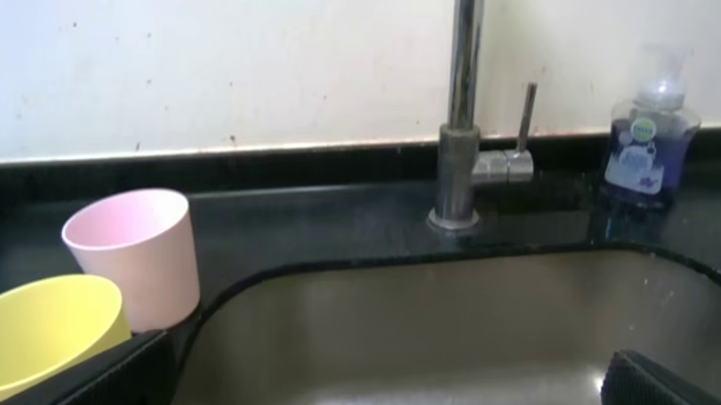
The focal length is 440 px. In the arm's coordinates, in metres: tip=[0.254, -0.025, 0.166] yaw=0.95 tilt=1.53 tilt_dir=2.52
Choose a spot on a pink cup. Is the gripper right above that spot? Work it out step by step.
Pink cup: pixel (131, 254)
Where the gripper would land: below the picture
Offset right in the picture ≈ -0.169 m
Offset up in the picture ≈ 0.153 m
Picture right, in the arm's axes = (cos(yaw), sin(yaw)) = (cos(0.95), sin(0.95)) = (0.582, 0.813)
Picture up, in the arm's axes = (-sin(yaw), cos(yaw)) = (-0.813, 0.582)
Move = offset right × picture right + offset up × picture up = -0.169 × (0.582, 0.813) + 0.153 × (-0.813, 0.582) = (-0.223, -0.048) m
New position = tip + move = (0.254, -0.025) + (-0.223, -0.048) = (0.031, -0.073) m
Distance to move = √((-0.223)² + (-0.048)²) = 0.228 m
Lined up (within 0.02 m)? 0.228 ≥ 0.02, so no
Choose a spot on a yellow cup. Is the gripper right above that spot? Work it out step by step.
Yellow cup: pixel (50, 321)
Where the gripper would land: below the picture
Offset right in the picture ≈ -0.191 m
Offset up in the picture ≈ 0.103 m
Picture right, in the arm's axes = (cos(yaw), sin(yaw)) = (cos(0.95), sin(0.95)) = (0.582, 0.813)
Picture up, in the arm's axes = (-sin(yaw), cos(yaw)) = (-0.813, 0.582)
Move = offset right × picture right + offset up × picture up = -0.191 × (0.582, 0.813) + 0.103 × (-0.813, 0.582) = (-0.195, -0.095) m
New position = tip + move = (0.254, -0.025) + (-0.195, -0.095) = (0.059, -0.120) m
Distance to move = √((-0.195)² + (-0.095)²) = 0.217 m
Lined up (within 0.02 m)? 0.217 ≥ 0.02, so no
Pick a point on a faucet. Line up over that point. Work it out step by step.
Faucet: pixel (467, 169)
Where the gripper would land: below the picture
Offset right in the picture ≈ 0.062 m
Offset up in the picture ≈ 0.310 m
Picture right, in the arm's axes = (cos(yaw), sin(yaw)) = (cos(0.95), sin(0.95)) = (0.582, 0.813)
Picture up, in the arm's axes = (-sin(yaw), cos(yaw)) = (-0.813, 0.582)
Move = offset right × picture right + offset up × picture up = 0.062 × (0.582, 0.813) + 0.310 × (-0.813, 0.582) = (-0.216, 0.231) m
New position = tip + move = (0.254, -0.025) + (-0.216, 0.231) = (0.038, 0.206) m
Distance to move = √((-0.216)² + 0.231²) = 0.316 m
Lined up before moving (within 0.02 m)? 0.316 ≥ 0.02, so no
